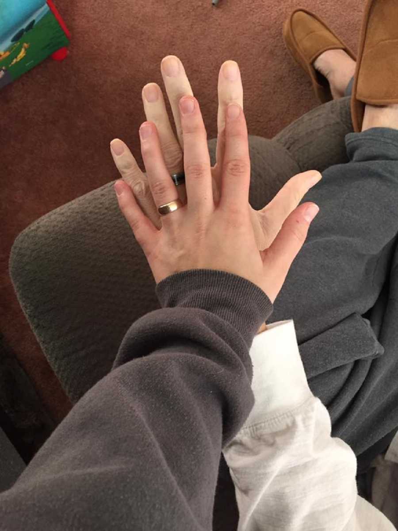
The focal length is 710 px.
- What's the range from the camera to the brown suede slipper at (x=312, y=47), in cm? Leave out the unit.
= 109.1
